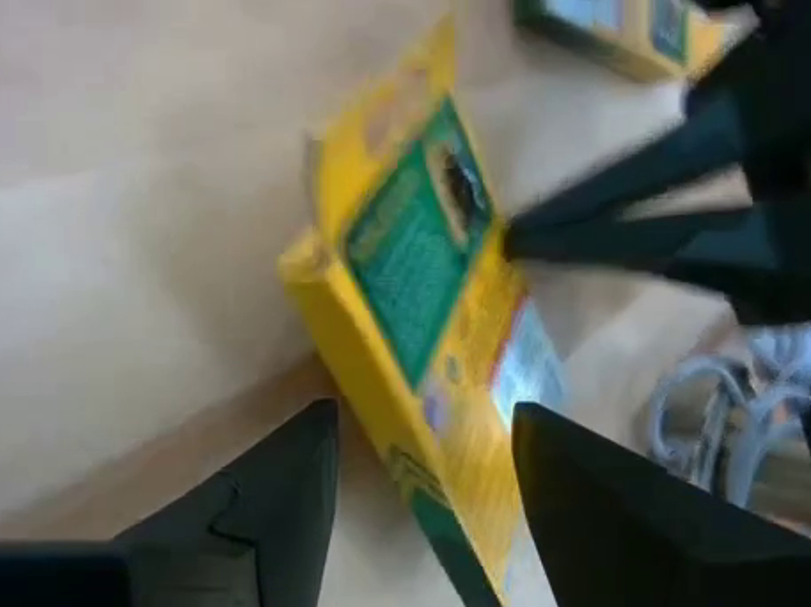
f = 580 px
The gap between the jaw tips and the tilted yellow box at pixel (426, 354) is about 0.5 in.
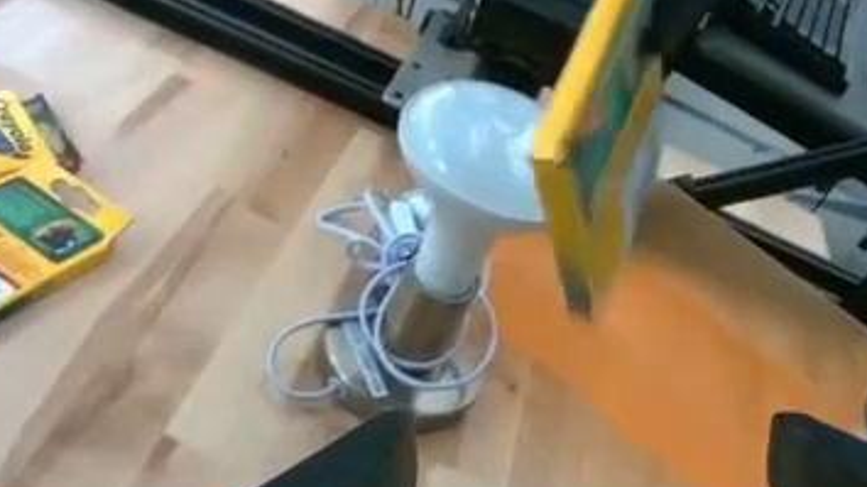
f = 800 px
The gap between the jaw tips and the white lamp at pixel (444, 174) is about 9.7 in.
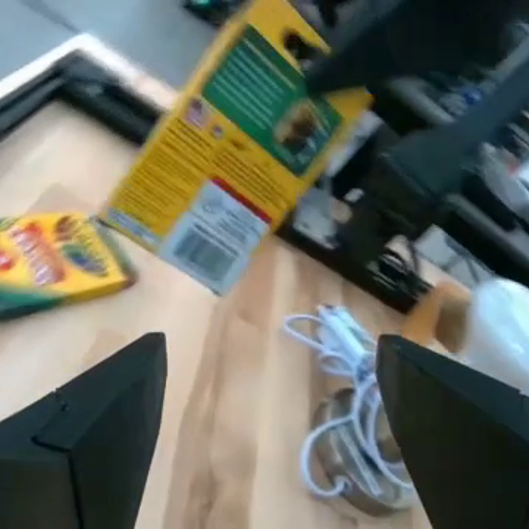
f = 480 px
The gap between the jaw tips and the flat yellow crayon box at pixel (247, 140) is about 4.7 in.
